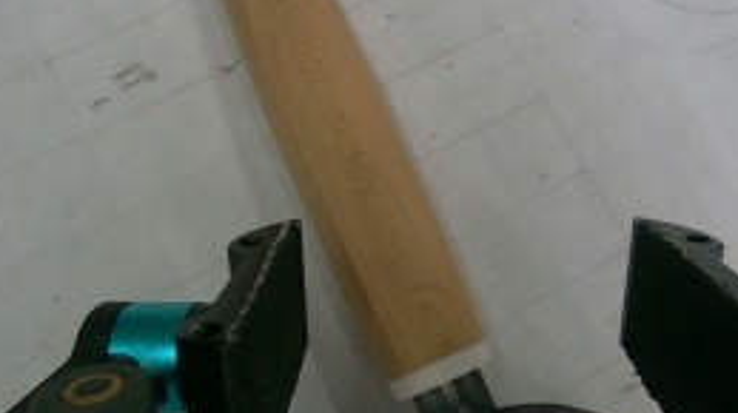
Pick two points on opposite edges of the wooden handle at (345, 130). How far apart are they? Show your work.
Physical span ≈ 2.2 cm
Endpoints: (287, 156), (388, 111)
Span in the image = √((388 − 287)² + (156 − 111)²) = 111 px
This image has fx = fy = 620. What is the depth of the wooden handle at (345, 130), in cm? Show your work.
Depth = focal length × physical span ÷ span in the image = 620 × 2.2 ÷ 111 = 12.3 cm
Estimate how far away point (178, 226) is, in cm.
13.1
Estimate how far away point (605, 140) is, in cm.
13.8
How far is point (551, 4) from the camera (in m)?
0.143
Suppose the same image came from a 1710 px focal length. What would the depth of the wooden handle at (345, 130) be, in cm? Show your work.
Depth = focal length × physical span ÷ span in the image = 1710 × 2.2 ÷ 111 = 33.9 cm
